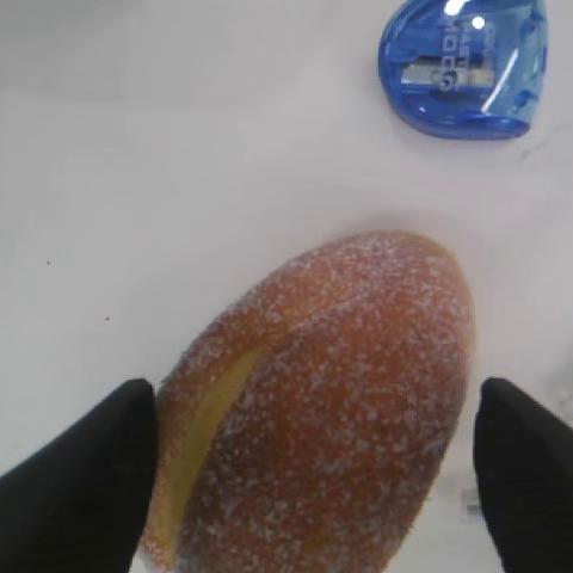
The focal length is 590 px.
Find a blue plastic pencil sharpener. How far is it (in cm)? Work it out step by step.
Location: (466, 66)
Edges: (379, 70), (546, 70)
Apparent span = 546 - 379 = 167 px
Real span ≈ 3.9 cm
Depth = focal length × real span / apparent span = 590 × 3.9 / 167 = 13.8 cm
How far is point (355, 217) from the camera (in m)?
0.164
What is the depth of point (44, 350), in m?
0.190
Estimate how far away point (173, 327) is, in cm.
17.9
